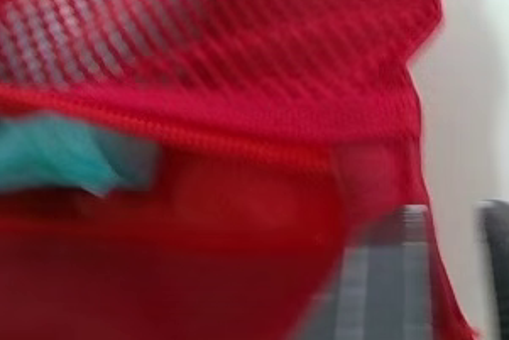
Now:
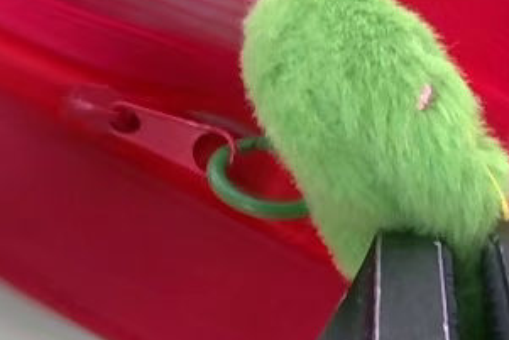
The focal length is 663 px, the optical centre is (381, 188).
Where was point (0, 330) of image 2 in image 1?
out of view
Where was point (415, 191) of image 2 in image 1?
moved
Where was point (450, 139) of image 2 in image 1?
moved
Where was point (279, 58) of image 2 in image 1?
moved
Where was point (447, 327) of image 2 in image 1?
on the gripper
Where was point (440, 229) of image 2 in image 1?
moved
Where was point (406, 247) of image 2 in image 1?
on the gripper
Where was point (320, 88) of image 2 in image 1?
moved
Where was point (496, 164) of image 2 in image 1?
moved
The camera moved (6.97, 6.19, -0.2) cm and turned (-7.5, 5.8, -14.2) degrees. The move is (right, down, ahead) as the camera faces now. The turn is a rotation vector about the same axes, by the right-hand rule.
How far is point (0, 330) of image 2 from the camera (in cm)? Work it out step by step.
In image 1: out of view, so can't triangulate
Depth ≈ 12.4 cm
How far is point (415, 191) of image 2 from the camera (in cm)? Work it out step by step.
In image 1: it moved, so can't triangulate
Depth ≈ 7.9 cm
